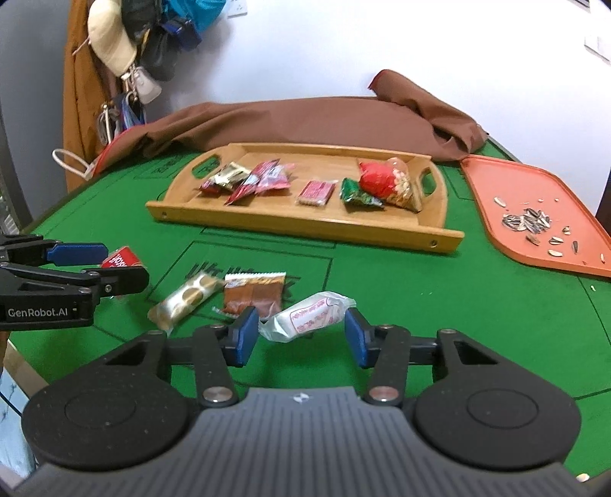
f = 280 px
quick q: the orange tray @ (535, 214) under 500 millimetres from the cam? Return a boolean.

true

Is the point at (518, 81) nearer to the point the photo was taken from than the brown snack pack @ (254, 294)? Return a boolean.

false

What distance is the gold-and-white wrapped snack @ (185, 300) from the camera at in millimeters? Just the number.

217

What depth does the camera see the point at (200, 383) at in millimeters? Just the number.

61

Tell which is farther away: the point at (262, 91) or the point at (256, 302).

point at (262, 91)

